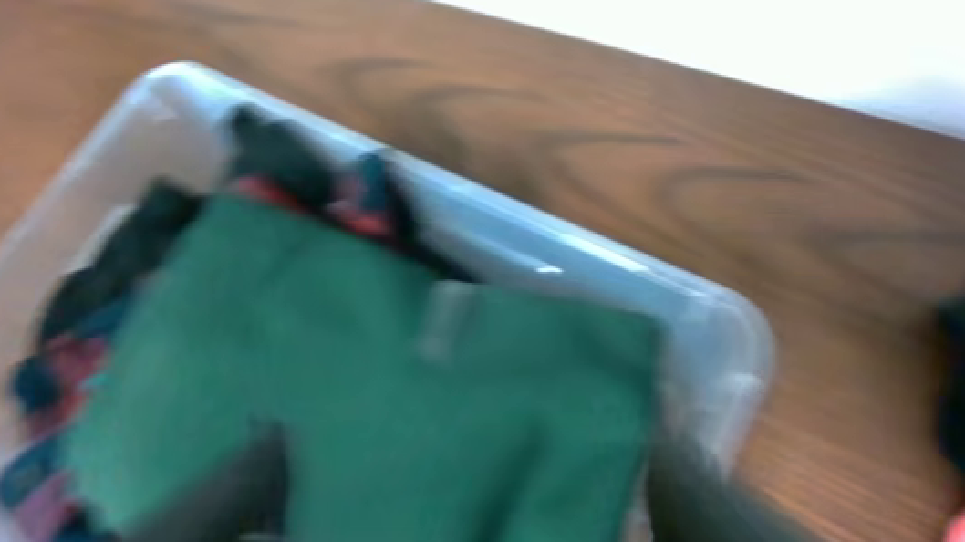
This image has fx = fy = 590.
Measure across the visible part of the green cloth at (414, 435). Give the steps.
Real size ≈ 24.7 cm
Edge pixels: (115, 348), (629, 499)
Size in pixels = sqrt((629 - 115)^2 + (499 - 348)^2) = 536 px
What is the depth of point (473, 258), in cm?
34.2
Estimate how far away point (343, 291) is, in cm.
27.7
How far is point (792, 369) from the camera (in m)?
0.350
